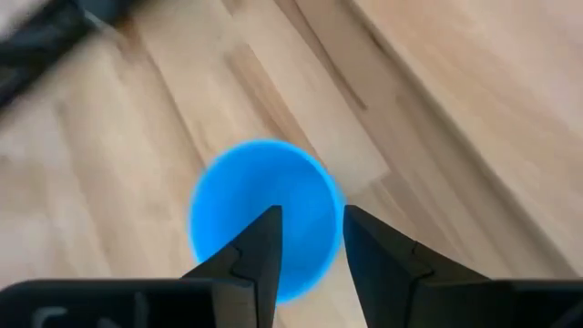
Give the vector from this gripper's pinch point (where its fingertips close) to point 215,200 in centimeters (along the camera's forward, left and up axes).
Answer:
(6.7, 5.5, -0.3)

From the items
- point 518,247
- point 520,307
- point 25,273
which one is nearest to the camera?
point 520,307

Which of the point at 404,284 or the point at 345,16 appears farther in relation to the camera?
the point at 345,16

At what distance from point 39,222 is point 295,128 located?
30.7 cm

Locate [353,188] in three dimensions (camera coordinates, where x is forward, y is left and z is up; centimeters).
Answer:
(23.4, -5.1, -1.8)

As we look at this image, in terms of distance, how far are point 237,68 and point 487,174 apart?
226mm

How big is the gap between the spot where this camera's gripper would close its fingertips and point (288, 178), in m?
0.114

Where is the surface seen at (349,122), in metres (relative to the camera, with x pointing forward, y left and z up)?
(0.243, -0.049, 0.035)

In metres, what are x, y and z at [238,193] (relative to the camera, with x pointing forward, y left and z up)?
(0.196, 0.034, -0.019)

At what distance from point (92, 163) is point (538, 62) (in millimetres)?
390

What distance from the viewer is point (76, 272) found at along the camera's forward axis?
30.1cm

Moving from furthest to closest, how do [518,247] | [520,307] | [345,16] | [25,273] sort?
[25,273] → [345,16] → [518,247] → [520,307]

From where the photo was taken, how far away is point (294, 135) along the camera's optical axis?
10.04 inches

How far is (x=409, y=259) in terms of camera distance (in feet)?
0.221

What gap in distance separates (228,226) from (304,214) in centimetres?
6.0

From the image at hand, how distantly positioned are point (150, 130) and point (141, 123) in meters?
0.015

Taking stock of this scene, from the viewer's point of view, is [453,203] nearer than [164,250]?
Yes

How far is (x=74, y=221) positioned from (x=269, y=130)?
0.770 ft

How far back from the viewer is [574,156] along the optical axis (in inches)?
6.29

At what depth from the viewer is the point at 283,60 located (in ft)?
0.880

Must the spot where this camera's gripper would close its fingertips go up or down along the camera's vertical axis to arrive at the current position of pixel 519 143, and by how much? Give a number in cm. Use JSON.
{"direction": "up", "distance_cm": 3.1}

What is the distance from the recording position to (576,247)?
0.155 meters

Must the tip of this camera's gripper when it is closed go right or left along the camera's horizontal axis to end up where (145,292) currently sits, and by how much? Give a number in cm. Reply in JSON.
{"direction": "left", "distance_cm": 2.8}

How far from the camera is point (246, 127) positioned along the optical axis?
0.269m

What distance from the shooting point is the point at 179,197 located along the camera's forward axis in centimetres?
27.9

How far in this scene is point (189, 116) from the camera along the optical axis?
0.947 feet

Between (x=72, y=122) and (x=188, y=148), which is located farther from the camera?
(x=72, y=122)
